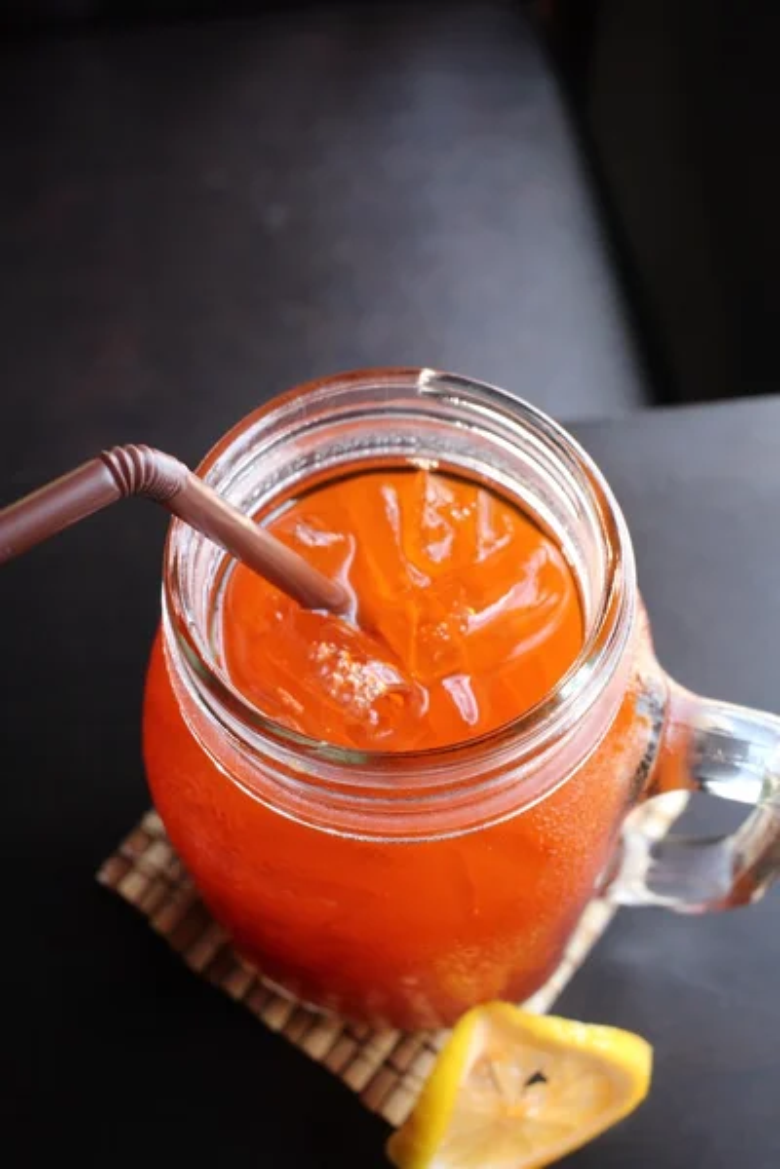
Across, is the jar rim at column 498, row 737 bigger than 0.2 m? nope
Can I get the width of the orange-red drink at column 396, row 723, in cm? 8.7 cm
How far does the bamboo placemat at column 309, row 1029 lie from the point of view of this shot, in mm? 423 mm
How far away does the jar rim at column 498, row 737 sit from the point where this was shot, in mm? 340 mm
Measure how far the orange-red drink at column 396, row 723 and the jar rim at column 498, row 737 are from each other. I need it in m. 0.035 m
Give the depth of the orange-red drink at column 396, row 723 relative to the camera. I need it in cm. 37.2 cm
